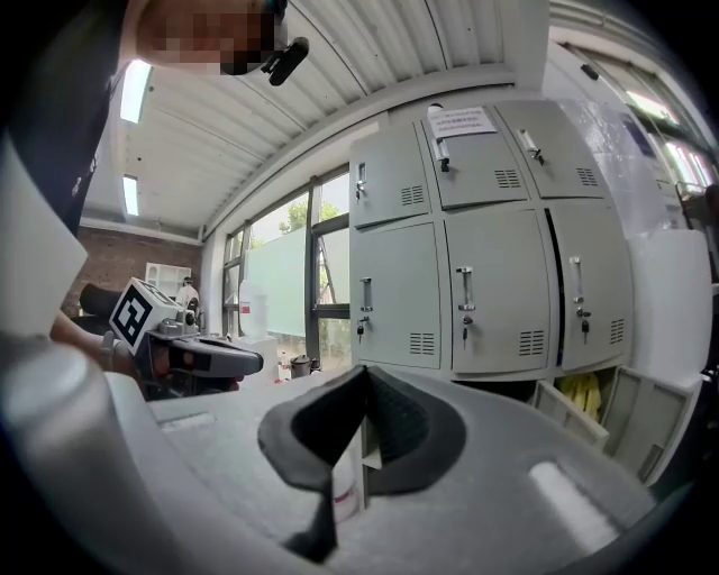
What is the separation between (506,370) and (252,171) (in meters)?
3.152

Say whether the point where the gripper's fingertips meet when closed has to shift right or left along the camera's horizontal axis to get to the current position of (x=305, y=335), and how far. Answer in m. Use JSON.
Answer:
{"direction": "left", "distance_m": 0.621}

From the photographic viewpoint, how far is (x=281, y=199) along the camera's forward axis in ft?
7.404

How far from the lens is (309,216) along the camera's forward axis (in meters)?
1.767

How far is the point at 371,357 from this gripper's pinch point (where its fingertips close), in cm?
45.6

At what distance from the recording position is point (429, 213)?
1.541 feet

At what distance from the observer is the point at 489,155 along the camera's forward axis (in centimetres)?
37.6

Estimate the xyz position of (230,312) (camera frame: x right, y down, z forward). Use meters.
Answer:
(-2.623, 0.596, 2.829)

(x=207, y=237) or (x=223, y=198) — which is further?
(x=207, y=237)

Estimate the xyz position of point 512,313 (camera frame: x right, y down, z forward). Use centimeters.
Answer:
(36.9, 7.8, 33.8)

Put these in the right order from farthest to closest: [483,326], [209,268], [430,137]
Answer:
[209,268]
[430,137]
[483,326]

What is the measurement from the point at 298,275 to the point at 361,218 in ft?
4.904

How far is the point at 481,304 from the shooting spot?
0.374m

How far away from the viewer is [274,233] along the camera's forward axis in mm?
2283

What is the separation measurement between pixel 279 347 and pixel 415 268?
2086mm

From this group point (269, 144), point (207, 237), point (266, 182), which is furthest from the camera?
point (207, 237)

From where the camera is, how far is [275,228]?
7.494ft

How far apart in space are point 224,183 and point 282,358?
2.794m

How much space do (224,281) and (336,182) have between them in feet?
10.583

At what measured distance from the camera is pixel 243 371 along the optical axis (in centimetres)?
13.6

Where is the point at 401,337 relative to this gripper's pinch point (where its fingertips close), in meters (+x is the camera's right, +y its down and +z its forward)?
(0.119, 0.109, 0.375)

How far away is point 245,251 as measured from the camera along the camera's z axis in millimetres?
2676

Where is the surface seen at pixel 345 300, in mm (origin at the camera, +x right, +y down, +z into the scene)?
(-173, 168, 1592)

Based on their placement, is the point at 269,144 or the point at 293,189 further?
the point at 293,189

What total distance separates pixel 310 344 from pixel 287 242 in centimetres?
130.5

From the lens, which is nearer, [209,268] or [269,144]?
[269,144]

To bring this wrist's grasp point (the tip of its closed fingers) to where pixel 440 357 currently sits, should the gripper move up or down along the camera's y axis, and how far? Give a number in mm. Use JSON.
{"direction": "down", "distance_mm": 155}
